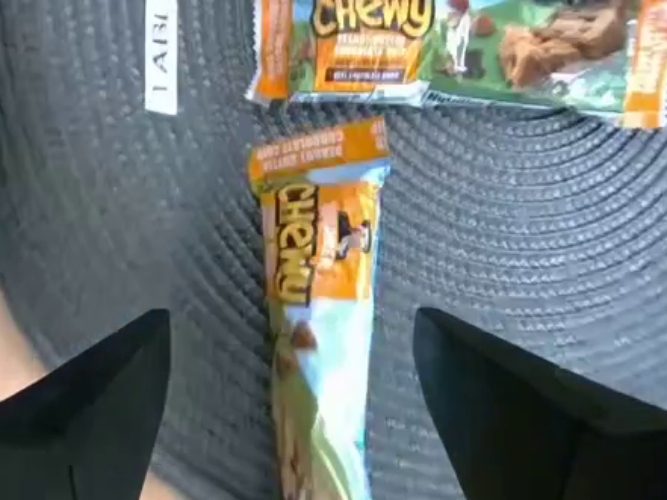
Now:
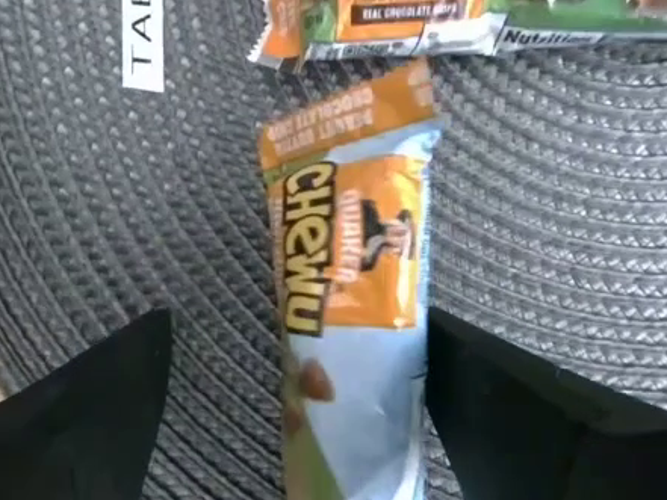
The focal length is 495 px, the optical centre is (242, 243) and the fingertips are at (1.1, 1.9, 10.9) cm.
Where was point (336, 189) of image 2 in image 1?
[319, 202]
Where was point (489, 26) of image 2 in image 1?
[418, 88]
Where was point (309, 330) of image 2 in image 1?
[299, 300]
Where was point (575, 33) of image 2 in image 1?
[474, 99]
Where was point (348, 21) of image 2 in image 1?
[323, 79]
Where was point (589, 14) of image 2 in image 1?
[482, 87]
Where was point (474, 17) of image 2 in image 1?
[409, 82]
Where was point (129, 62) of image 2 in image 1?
[150, 89]
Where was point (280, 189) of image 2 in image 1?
[272, 198]
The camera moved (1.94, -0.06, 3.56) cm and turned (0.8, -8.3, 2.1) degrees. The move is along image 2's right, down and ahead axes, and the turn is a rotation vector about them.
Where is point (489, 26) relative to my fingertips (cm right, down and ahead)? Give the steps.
Match in image 1: (418, 88)
Lens distortion: small
Corrected for the turn = (418, 88) rotated by (-0.8, 8.3, -2.1) degrees = (497, 78)
Parallax in y = 78 − 26 = 52 px
Pixels from centre = 78 − 243 = -165 px
Depth = (focal length × move down − pixels from centre × move ahead) ÷ parallax = (495 × (-0.06) − (-165) × 3.56) ÷ 52 = (-29.7 − (-587.4)) ÷ 52 = 557.7 ÷ 52 = 10.7 cm
Right of the camera = (x − centre x) × depth ÷ focal length = (489 − 242) × 10.7 ÷ 495 = 5.3 cm
Down from the camera = (y − centre y) × depth ÷ focal length = (26 − 243) × 10.7 ÷ 495 = -4.7 cm
From the fingertips = (right, down, depth) − fingertips = (5.3, -4.7, 10.7) − (1.1, 1.9, 10.9) = (4.2, -6.6, -0.2) cm
Is that point where the fingertips would close? no
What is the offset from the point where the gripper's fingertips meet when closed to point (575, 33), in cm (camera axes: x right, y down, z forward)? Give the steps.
Match in image 1: (474, 99)
Lens distortion: small
Corrected for the turn = (474, 99) rotated by (-0.8, 8.3, -2.1) degrees = (561, 84)
Parallax in y = 84 − 33 = 51 px
Pixels from centre = 84 − 243 = -159 px
Depth = (focal length × move down − pixels from centre × move ahead) ÷ parallax = (495 × (-0.06) − (-159) × 3.56) ÷ 51 = (-29.7 − (-566.04)) ÷ 51 = 536.34 ÷ 51 = 10.5 cm
Right of the camera = (x − centre x) × depth ÷ focal length = (575 − 242) × 10.5 ÷ 495 = 7.1 cm
Down from the camera = (y − centre y) × depth ÷ focal length = (33 − 243) × 10.5 ÷ 495 = -4.5 cm
From the fingertips = (right, down, depth) − fingertips = (7.1, -4.5, 10.5) − (1.1, 1.9, 10.9) = (6.0, -6.4, -0.4) cm
Is that point where the fingertips would close? no
